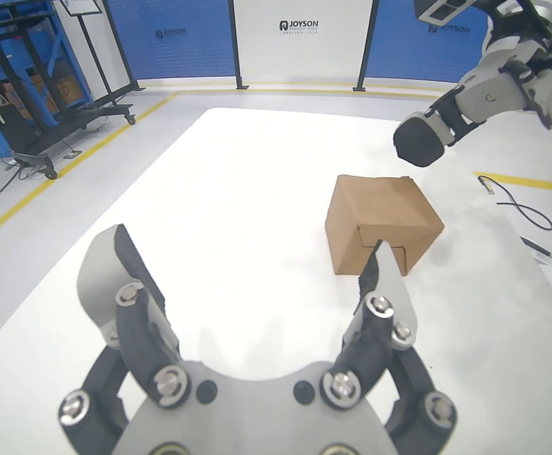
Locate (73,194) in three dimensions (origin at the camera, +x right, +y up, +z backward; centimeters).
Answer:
(-131.7, 22.0, -135.0)

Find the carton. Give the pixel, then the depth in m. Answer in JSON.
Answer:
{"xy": [382, 213], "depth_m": 0.213}

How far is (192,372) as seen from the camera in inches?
2.35

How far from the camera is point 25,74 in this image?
1631mm

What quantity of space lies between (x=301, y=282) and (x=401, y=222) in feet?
0.374

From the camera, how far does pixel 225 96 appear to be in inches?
106.24

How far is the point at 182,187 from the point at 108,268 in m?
0.320

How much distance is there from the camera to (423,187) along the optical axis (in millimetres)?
393

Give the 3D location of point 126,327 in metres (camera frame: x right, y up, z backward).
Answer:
(-0.046, -0.030, -0.065)

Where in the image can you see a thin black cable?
(531, 211)

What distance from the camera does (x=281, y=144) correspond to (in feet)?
1.585

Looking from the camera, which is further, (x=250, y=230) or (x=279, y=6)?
(x=279, y=6)

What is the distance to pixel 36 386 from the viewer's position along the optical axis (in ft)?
0.530

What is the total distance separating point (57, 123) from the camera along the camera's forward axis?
5.891 feet

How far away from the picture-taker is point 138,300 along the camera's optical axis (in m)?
0.074

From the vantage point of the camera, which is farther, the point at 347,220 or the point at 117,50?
the point at 117,50

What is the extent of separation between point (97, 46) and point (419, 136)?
364.4cm

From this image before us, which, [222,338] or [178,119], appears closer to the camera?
[222,338]

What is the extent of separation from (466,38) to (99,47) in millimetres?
3990
